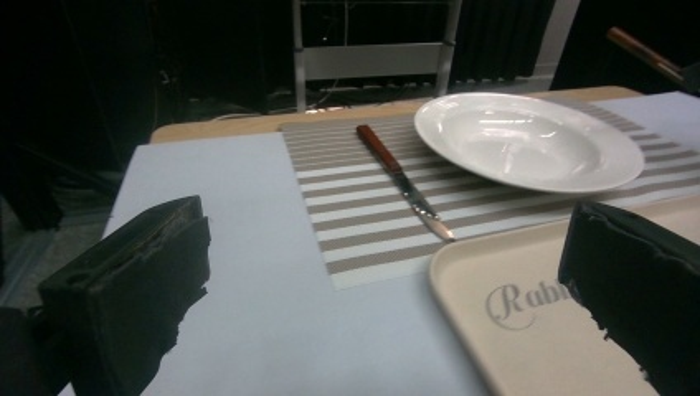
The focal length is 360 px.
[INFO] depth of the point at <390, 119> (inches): 18.0
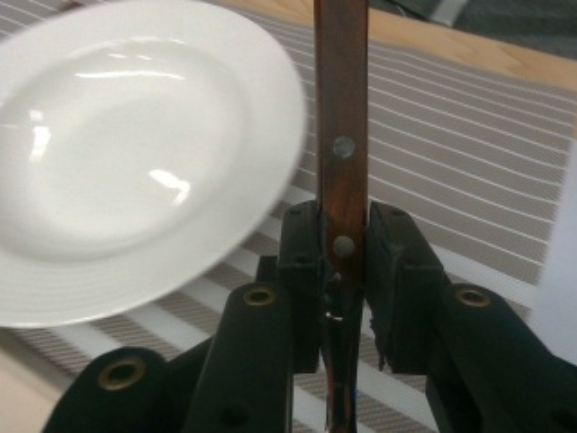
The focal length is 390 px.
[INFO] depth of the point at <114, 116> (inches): 9.8
